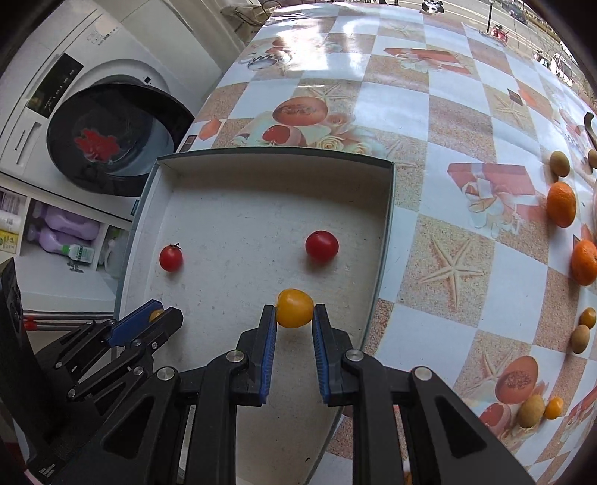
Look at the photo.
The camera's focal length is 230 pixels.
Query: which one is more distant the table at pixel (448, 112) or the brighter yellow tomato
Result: table
